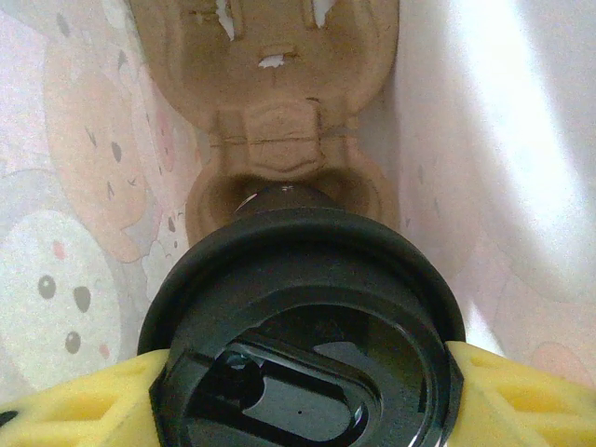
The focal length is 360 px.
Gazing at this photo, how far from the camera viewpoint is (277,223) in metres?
0.08

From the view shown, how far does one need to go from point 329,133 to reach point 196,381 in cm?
13.8

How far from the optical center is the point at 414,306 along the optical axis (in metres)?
0.08

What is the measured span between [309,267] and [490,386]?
1.65 inches

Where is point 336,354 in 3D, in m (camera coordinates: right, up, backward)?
(0.008, -0.029, -0.080)

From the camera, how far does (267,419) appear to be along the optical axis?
83 millimetres

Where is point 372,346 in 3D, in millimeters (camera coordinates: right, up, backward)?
(16, -27, -79)

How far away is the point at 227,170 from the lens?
189 mm

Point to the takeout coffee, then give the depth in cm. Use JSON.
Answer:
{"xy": [290, 252], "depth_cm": 8.2}

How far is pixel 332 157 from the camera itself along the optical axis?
18.2 centimetres

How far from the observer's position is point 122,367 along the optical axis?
0.08 metres

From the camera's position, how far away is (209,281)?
0.09m

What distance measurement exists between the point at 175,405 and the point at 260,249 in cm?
3.7

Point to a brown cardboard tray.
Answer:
(271, 84)

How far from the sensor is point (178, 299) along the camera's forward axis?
87 millimetres

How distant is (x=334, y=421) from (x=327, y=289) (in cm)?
3.6
